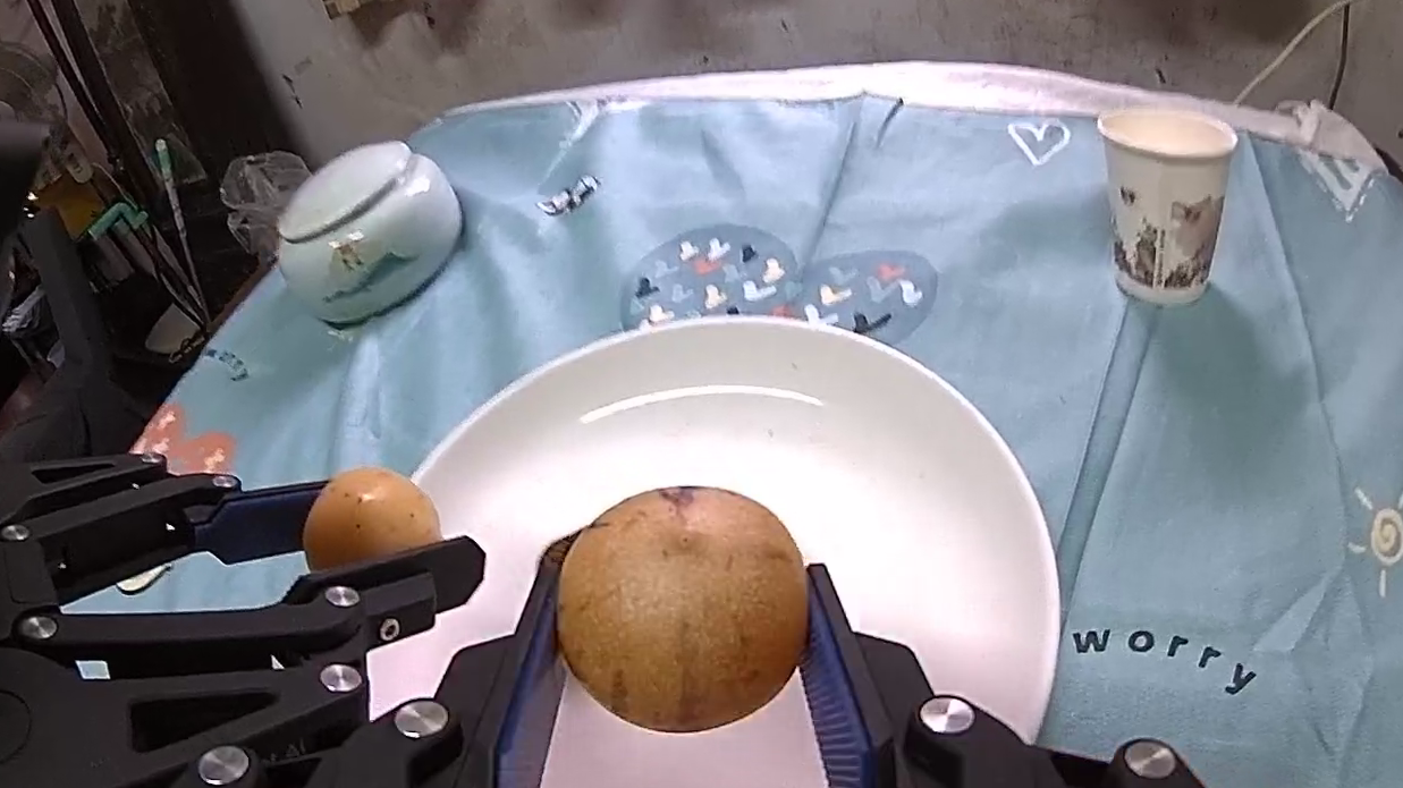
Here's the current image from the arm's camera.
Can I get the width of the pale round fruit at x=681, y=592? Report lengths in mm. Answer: Best guess: 38 millimeters.
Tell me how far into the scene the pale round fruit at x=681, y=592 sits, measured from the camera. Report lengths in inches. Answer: 3.8 inches, roughly.
